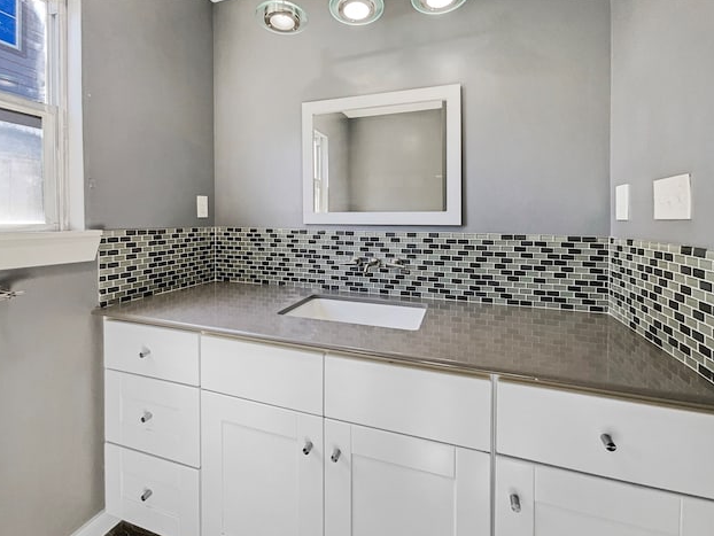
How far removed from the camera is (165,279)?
1.71 m

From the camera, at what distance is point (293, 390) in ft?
3.57

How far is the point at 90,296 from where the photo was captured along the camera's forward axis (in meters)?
1.38

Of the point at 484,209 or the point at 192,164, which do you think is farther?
the point at 192,164

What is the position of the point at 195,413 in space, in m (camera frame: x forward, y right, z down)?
(1.23, -0.55, 0.50)

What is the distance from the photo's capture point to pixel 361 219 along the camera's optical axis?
1.67 m

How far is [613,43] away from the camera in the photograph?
129 cm

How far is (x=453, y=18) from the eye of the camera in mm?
1503

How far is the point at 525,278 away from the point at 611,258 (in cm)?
30

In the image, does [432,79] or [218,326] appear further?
[432,79]

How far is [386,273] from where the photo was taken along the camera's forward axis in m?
1.66

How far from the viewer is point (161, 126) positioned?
1663 millimetres

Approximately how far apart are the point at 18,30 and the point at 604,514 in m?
2.19

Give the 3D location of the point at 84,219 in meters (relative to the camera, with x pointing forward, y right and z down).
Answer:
(1.35, -1.01, -0.18)

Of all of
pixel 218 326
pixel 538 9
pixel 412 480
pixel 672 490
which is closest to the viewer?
pixel 672 490

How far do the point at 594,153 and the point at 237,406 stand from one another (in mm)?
1552

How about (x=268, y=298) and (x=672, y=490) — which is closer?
(x=672, y=490)

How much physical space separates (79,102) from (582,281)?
199 cm

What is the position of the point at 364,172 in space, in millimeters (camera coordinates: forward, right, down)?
(1638, 34, -430)

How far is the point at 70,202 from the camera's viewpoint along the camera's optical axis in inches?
53.4

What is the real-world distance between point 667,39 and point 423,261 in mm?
1001

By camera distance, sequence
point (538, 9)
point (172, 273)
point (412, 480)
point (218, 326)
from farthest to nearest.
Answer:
1. point (172, 273)
2. point (538, 9)
3. point (218, 326)
4. point (412, 480)

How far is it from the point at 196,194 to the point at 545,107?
64.7 inches
